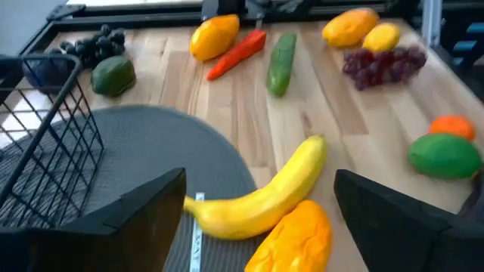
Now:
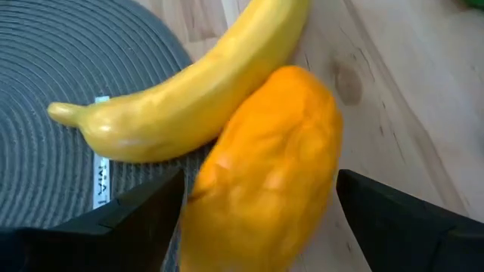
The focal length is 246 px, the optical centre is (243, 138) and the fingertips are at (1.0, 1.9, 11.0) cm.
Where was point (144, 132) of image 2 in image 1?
[233, 224]
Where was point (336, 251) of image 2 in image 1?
out of view
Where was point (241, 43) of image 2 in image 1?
[286, 184]
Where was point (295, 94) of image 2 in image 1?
[311, 218]
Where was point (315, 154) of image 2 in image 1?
[317, 252]
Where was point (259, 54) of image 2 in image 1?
[294, 192]
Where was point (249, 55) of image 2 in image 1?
[289, 192]
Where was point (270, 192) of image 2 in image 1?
[294, 268]
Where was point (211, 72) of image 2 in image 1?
[269, 197]
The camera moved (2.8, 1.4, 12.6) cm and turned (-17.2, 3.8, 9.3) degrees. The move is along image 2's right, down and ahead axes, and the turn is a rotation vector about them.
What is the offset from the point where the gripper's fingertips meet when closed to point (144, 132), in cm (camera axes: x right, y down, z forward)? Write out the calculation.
In image 1: (233, 224)
Lens distortion: small
With the camera's turn undone = (233, 224) rotated by (17.2, -3.8, -9.3) degrees = (225, 149)
Parallax in x = 225 - 144 = 81 px
Pixels from centre = 225 - 243 = -18 px
Depth = (focal length * move right - pixels from centre * move ahead) / parallax = (246 * 2.8 - (-18) * 12.6) / 81 = (688.8 - (-226.8)) / 81 = 915.6 / 81 = 11.3 cm
Right of the camera = (x - centre x) * depth / focal length = (144 - 243) * 11.3 / 246 = -4.5 cm
Down from the camera = (y - centre y) * depth / focal length = (132 - 138) * 11.3 / 246 = -0.3 cm
Offset = (right, down, depth) - fingertips = (-4.5, -0.3, 11.3) - (1.0, 1.9, 11.0) = (-5.5, -2.2, 0.3) cm
Between the fingers? no
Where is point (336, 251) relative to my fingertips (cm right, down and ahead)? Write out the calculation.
In image 1: out of view, so can't triangulate
Estimated depth ≈ 12.2 cm
Right of the camera = (x - centre x) * depth / focal length = (336 - 243) * 12.2 / 246 = 4.6 cm
Down from the camera = (y - centre y) * depth / focal length = (251 - 138) * 12.2 / 246 = 5.6 cm
Offset = (right, down, depth) - fingertips = (4.6, 5.6, 12.2) - (1.0, 1.9, 11.0) = (3.6, 3.7, 1.2) cm
Between the fingers? no
